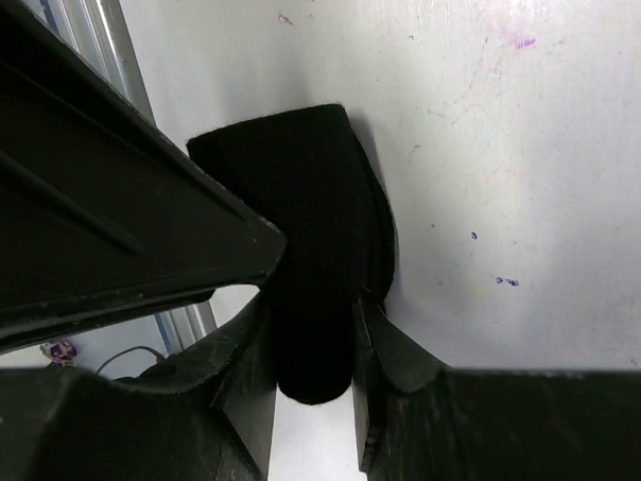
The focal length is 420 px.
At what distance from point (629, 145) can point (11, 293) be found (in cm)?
12.5

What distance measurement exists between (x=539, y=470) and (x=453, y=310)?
0.364 feet

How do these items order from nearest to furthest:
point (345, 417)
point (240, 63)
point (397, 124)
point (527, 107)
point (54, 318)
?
point (54, 318)
point (527, 107)
point (397, 124)
point (240, 63)
point (345, 417)

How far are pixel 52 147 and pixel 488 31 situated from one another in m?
0.099

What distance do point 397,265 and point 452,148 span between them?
0.047m

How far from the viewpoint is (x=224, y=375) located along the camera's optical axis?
2.91 inches

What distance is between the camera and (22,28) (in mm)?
73

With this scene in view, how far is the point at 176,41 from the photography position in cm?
18.2

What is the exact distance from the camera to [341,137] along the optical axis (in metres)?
0.123

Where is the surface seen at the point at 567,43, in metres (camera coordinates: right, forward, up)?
(0.053, 0.088, 0.043)

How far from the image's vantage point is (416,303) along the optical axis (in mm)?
146

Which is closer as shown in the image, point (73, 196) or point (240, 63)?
point (73, 196)

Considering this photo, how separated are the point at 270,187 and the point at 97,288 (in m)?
0.053

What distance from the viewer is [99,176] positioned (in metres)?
0.086

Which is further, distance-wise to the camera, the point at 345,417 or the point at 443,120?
the point at 345,417

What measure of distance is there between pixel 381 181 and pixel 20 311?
0.331 feet

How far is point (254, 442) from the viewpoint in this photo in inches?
3.56

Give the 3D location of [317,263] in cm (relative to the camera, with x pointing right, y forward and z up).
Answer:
(-0.1, 12.6, -0.7)

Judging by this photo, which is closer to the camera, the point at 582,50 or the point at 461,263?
the point at 582,50

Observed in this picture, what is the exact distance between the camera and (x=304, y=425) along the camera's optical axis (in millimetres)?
237

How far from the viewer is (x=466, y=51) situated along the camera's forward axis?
0.103 meters

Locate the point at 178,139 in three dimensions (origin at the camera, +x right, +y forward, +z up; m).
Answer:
(-0.071, 0.211, 0.051)

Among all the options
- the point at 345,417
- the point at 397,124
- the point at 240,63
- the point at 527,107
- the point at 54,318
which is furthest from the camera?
the point at 345,417
